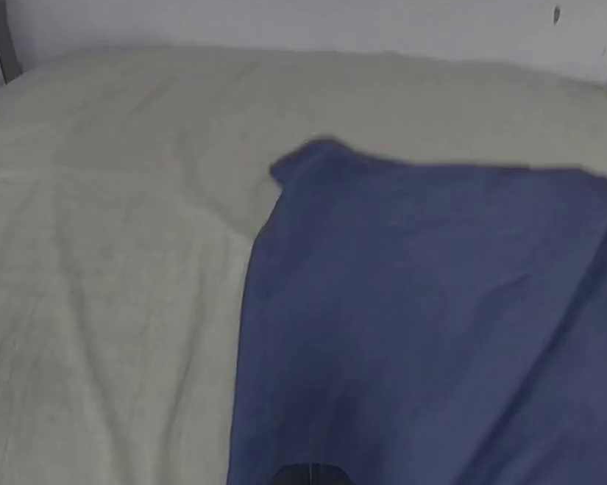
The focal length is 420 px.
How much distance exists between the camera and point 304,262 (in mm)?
343

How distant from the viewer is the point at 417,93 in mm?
701

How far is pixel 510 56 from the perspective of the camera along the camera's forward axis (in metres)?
0.982

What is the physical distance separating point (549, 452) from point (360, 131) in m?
0.450

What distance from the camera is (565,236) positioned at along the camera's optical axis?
37.5 cm

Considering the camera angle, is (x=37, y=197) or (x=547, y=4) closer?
(x=37, y=197)

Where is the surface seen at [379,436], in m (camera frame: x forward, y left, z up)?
(0.233, -0.046, -0.118)

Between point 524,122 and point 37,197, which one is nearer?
point 37,197

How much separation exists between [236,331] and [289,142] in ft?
0.978

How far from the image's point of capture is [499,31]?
3.098ft

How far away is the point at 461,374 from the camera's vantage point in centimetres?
26.6

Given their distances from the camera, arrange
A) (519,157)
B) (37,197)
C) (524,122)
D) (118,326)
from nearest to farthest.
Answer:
1. (118,326)
2. (37,197)
3. (519,157)
4. (524,122)

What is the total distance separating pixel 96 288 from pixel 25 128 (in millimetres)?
469

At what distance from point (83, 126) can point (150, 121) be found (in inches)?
4.57

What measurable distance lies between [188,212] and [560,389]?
365 millimetres

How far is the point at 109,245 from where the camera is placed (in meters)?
0.368

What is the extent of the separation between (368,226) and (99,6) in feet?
3.701

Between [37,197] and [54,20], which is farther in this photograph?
[54,20]

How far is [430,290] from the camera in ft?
1.080

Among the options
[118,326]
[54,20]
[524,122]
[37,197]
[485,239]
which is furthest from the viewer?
[54,20]

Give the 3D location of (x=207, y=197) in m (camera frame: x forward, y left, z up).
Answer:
(0.427, 0.100, 0.048)

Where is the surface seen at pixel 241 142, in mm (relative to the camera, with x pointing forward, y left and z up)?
(524, 79, 130)

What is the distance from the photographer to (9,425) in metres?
0.227
